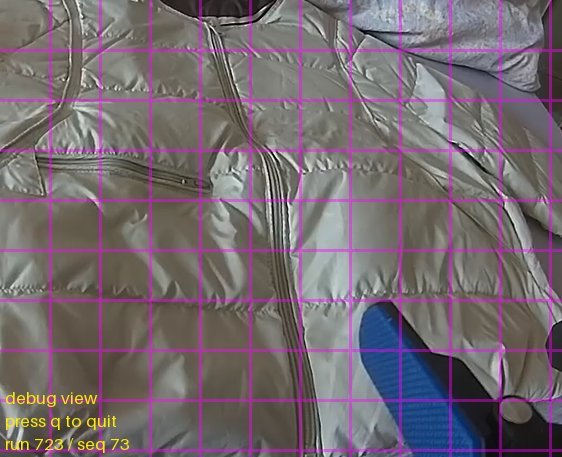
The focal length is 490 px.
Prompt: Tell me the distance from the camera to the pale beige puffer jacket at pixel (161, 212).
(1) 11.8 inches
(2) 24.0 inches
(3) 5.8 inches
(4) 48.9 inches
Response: (1) 11.8 inches

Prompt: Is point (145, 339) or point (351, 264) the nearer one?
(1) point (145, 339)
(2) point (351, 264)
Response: (1) point (145, 339)

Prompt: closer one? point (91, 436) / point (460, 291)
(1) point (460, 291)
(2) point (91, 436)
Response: (2) point (91, 436)

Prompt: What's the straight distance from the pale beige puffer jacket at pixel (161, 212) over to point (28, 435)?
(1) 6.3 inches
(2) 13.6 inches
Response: (1) 6.3 inches

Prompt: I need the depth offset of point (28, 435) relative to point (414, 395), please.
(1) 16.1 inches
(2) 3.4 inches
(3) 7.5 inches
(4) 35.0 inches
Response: (2) 3.4 inches

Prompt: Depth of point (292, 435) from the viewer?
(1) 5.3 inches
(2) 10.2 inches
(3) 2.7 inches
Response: (2) 10.2 inches

